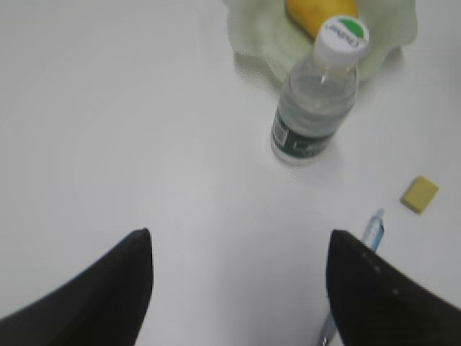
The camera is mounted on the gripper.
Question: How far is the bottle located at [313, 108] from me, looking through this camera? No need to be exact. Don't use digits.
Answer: eleven inches

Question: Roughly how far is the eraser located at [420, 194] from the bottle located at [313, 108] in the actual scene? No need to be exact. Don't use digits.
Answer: six inches

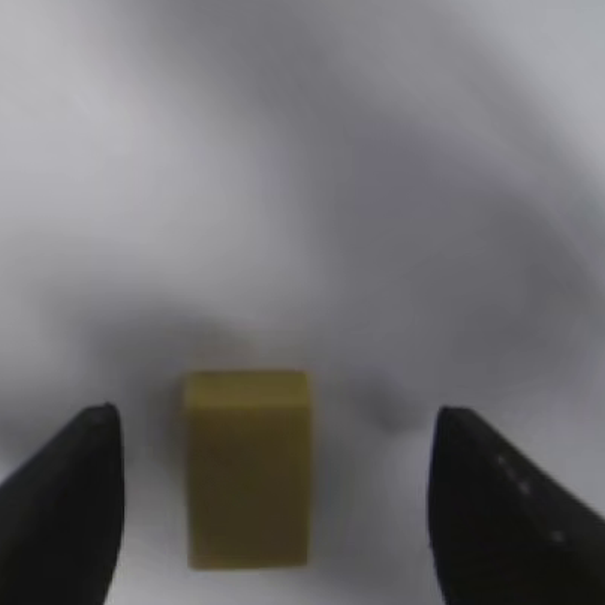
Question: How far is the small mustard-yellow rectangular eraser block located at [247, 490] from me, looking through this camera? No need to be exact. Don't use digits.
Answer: five inches

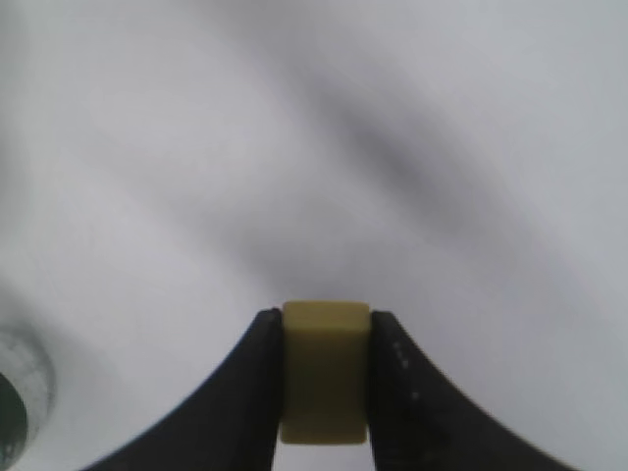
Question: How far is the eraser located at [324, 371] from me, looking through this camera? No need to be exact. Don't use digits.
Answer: four inches

